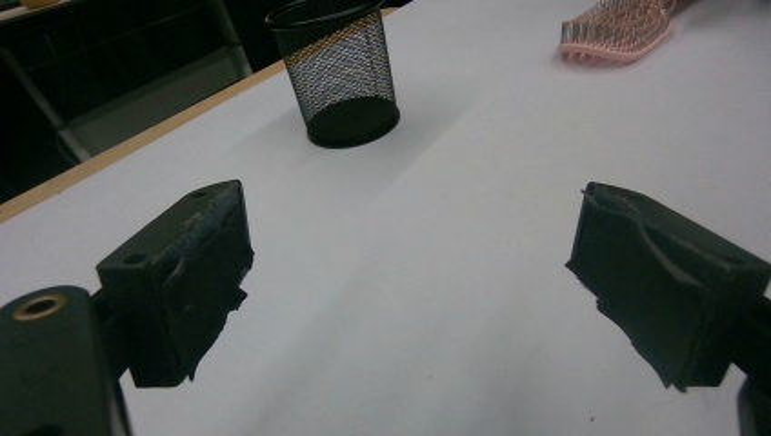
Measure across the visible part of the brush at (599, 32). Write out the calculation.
Actual span ≈ 9.5 cm
Edges: (560, 32), (668, 32)
Apparent span = 668 - 560 = 108 px
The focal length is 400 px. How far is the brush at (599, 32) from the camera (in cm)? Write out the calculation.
Depth = focal length * actual span / apparent span = 400 * 9.5 / 108 = 35.2 cm
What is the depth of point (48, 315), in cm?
6.1
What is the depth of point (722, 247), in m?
0.07
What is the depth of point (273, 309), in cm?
20.6
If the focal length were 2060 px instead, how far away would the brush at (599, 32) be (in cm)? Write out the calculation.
Depth = focal length * actual span / apparent span = 2060 * 9.5 / 108 = 181.2 cm
